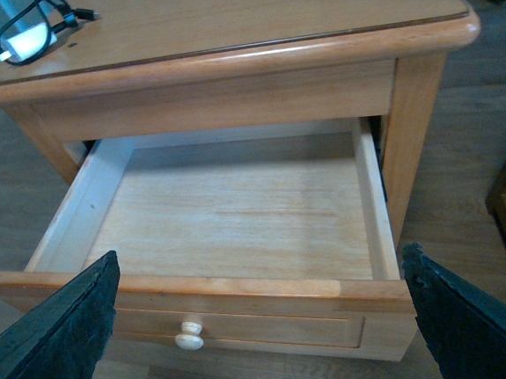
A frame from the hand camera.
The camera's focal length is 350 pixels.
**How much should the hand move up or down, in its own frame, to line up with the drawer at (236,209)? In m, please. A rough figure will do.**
0.18 m down.

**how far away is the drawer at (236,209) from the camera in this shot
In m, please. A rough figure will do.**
About 0.43 m.

